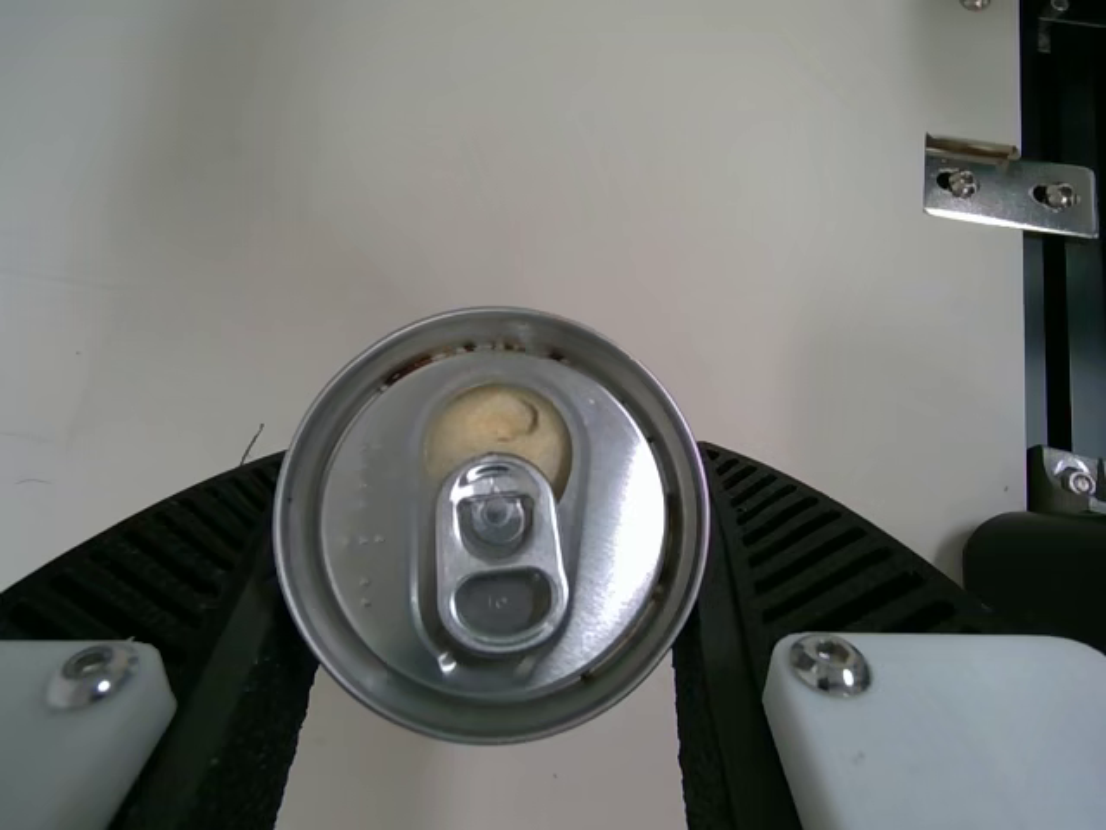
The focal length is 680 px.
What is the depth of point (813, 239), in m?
0.265
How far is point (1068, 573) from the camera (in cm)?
18.6
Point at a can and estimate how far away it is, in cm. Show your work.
Pixel: (489, 514)
Edge pixels: (273, 525), (707, 525)
Apparent size = 707 - 273 = 434 px
Real size: about 6.1 cm
Distance from the camera = focal length * real size / apparent size = 680 * 6.1 / 434 = 9.6 cm
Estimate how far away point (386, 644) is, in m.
0.089
